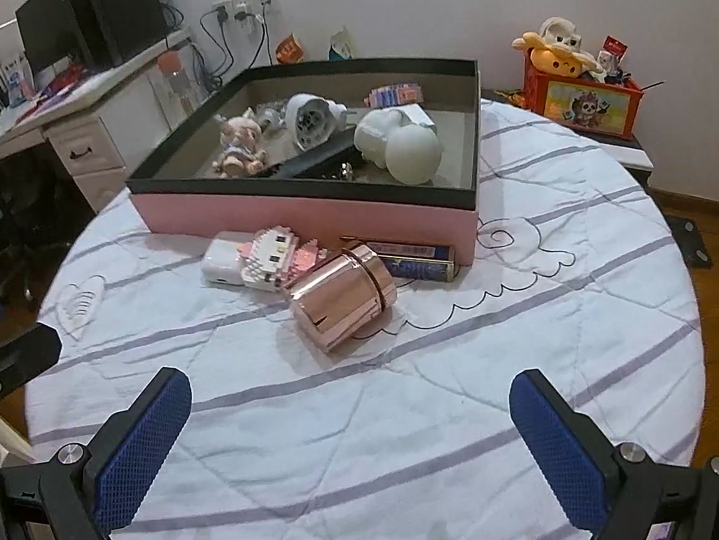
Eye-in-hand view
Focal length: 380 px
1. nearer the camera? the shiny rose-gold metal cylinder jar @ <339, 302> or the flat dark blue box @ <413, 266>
the shiny rose-gold metal cylinder jar
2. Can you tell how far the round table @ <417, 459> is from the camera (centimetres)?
16.8 cm
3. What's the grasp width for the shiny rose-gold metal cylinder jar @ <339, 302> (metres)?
0.056 m
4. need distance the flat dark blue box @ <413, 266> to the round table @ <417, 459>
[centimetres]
11.8 cm
